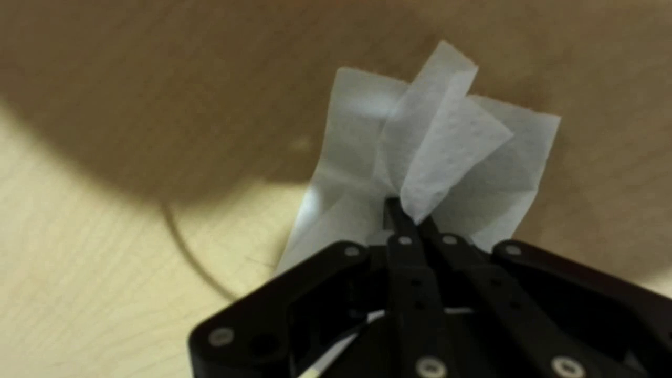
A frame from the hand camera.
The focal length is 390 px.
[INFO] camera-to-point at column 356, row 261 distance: 117 millimetres.
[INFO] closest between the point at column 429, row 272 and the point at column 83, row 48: The point at column 429, row 272.
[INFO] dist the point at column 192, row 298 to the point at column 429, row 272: 166 millimetres.
